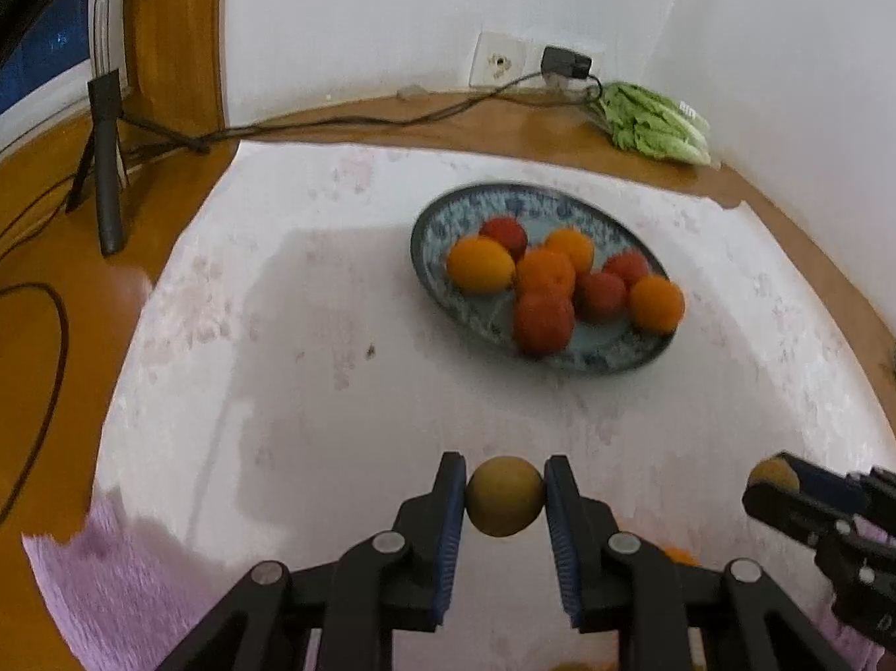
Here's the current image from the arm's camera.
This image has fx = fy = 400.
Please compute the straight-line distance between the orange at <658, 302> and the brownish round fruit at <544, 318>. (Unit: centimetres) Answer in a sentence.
As the crow flies, the orange at <658, 302> to the brownish round fruit at <544, 318> is 7.5 centimetres.
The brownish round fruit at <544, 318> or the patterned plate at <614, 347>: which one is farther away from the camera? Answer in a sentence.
As for the brownish round fruit at <544, 318> and the patterned plate at <614, 347>, the farther away is the patterned plate.
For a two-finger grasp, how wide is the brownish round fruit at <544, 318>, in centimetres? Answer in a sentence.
The width of the brownish round fruit at <544, 318> is 3.0 centimetres.
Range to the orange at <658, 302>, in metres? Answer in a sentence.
The distance between the lens and the orange at <658, 302> is 0.217 metres.
